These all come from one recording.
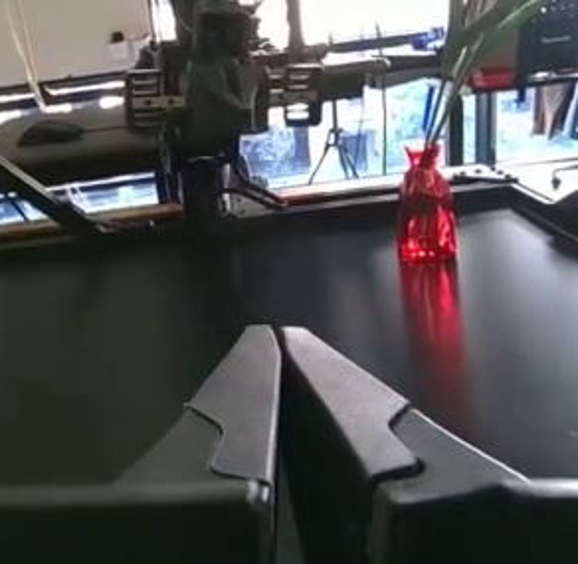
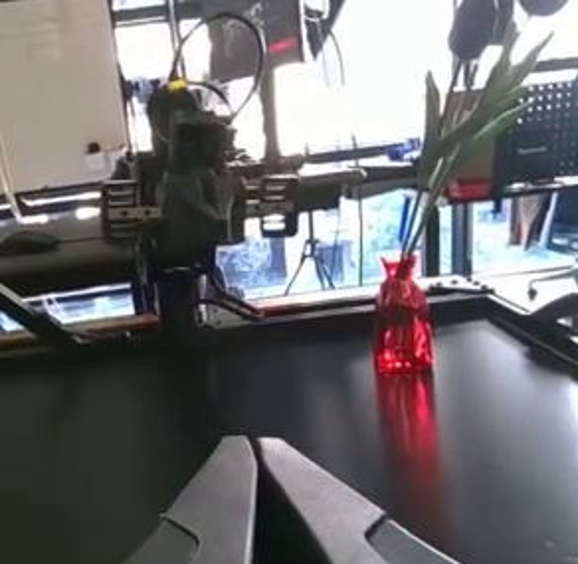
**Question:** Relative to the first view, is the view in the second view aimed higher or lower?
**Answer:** higher

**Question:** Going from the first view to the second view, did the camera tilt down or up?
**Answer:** up

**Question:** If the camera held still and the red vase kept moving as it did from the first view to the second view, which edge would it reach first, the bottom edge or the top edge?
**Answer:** the bottom edge

